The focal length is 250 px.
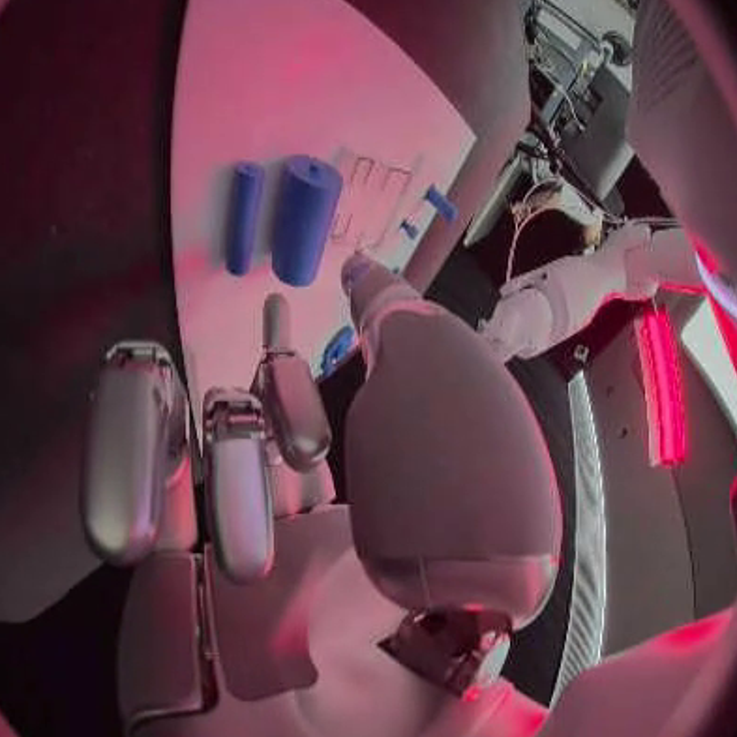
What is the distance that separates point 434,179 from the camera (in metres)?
0.28

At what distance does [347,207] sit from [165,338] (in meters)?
0.15

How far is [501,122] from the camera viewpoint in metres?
0.34

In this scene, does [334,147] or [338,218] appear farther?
[338,218]

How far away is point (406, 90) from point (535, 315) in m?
0.34

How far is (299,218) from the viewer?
12.1 cm

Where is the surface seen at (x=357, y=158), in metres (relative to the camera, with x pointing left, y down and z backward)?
(0.004, -0.110, -0.142)

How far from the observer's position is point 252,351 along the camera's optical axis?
0.21m

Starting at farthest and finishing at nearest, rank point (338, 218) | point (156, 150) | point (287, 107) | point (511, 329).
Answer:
point (511, 329) > point (338, 218) > point (287, 107) > point (156, 150)

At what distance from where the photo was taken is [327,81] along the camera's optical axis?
0.10 meters

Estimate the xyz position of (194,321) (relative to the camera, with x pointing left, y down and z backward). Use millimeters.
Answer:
(109, -24, -133)

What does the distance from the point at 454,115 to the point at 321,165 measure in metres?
0.20

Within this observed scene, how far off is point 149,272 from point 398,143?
199 mm

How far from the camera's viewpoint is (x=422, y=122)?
0.18 metres

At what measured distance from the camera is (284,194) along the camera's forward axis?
117mm

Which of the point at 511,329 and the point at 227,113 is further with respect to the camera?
the point at 511,329

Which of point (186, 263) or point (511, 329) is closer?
point (186, 263)

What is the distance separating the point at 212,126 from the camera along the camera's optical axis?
7.2 cm

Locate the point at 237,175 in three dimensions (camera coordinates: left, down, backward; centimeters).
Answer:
(5.7, -7.1, -9.1)

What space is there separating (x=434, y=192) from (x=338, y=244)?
143mm

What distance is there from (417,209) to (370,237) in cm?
10.6

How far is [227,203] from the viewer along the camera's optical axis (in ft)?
0.34

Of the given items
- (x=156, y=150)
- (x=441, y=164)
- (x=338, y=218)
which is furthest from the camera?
(x=441, y=164)
